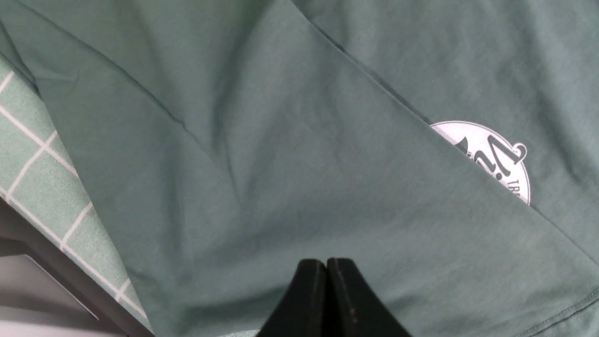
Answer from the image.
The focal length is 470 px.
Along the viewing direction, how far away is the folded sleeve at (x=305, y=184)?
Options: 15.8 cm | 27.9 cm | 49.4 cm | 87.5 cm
27.9 cm
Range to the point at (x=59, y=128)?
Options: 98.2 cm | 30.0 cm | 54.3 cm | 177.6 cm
30.0 cm
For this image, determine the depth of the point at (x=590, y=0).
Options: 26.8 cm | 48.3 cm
26.8 cm
